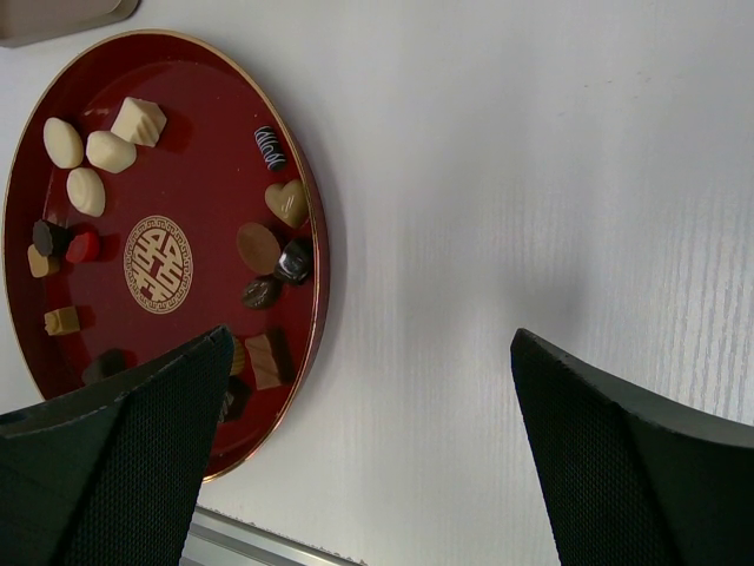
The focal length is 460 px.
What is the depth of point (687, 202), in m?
0.196
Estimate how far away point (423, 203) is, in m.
0.246
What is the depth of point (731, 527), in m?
0.061
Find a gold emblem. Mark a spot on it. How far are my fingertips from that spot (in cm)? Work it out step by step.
Where the fingertips would meet: pixel (370, 338), depth ≈ 14.9 cm
Gold emblem: pixel (158, 265), depth ≈ 32.7 cm
Ahead = object depth - fingertip depth = 32.7 - 14.9 = 17.8 cm
Right of the fingertips ≈ -15.4 cm
Down from the fingertips ≈ -3.0 cm
Straight-line distance = sqrt(ahead^2 + right^2 + down^2) = sqrt(17.8^2 + (-15.4)^2 + (-3.0)^2) = 23.7 cm
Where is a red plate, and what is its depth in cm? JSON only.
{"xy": [205, 177], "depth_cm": 30.4}
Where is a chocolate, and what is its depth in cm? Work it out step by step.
Pixel: (260, 295)
Edges: (251, 282), (273, 304)
Size in pixels = sqrt((273 - 251)^2 + (304 - 282)^2) = 31 px
Actual size ≈ 1.9 cm
Distance from the camera = focal length * actual size / size in pixels = 460 * 1.9 / 31 = 28.2 cm
